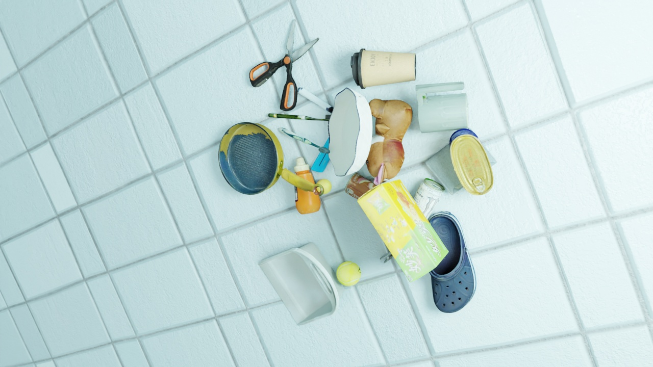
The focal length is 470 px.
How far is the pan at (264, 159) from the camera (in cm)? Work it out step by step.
Edge pixels: (237, 123), (319, 195)
Actual size across the view ≈ 28.8 cm
Apparent size = √((319 - 237)² + (195 - 123)²) = 109 px
Depth = focal length · actual size / apparent size = 470 · 28.8 / 109 = 124.2 cm
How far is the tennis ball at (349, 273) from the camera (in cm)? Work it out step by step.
Edge pixels: (335, 273), (361, 273)
Actual size across the view ≈ 6.8 cm
Apparent size = 361 - 335 = 26 px
Depth = focal length · actual size / apparent size = 470 · 6.8 / 26 = 122.9 cm
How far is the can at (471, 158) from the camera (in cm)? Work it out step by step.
Edge pixels: (458, 130), (484, 194)
Actual size across the view ≈ 15.3 cm
Apparent size = √((484 - 458)² + (194 - 130)²) = 69 px
Depth = focal length · actual size / apparent size = 470 · 15.3 / 69 = 104.2 cm
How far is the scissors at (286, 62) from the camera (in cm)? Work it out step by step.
Edge pixels: (295, 23), (249, 79)
Actual size across the view ≈ 18.6 cm
Apparent size = √((295 - 249)² + (79 - 23)²) = 72 px
Depth = focal length · actual size / apparent size = 470 · 18.6 / 72 = 121.4 cm
